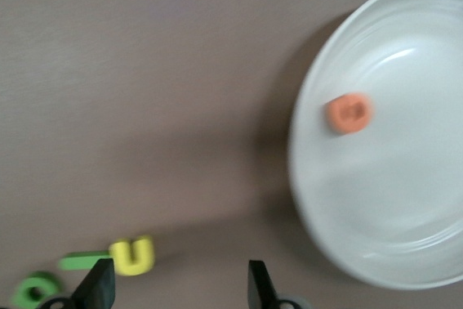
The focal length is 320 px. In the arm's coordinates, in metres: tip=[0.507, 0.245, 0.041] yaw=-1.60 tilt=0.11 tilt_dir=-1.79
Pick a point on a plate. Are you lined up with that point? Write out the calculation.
Plate: at (378, 190)
Where the gripper would land: (179, 237)
Error right in the picture: about 0.141 m
Error up in the picture: about 0.027 m
Picture right, in the arm's axes = (cos(yaw), sin(yaw)) = (cos(-1.60), sin(-1.60)) = (-0.029, -1.000)
Picture up, in the arm's axes = (-sin(yaw), cos(yaw)) = (1.000, -0.029)
Move = error right * picture right + error up * picture up = 0.141 * (-0.029, -1.000) + 0.027 * (1.000, -0.029) = (0.023, -0.142) m
Target = tip + move = (0.507, 0.245) + (0.023, -0.142) = (0.530, 0.103) m
Distance to move = sqrt(0.023^2 + (-0.142)^2) = 0.144 m
Lined up (within 0.02 m)? 0.144 >= 0.02, so no
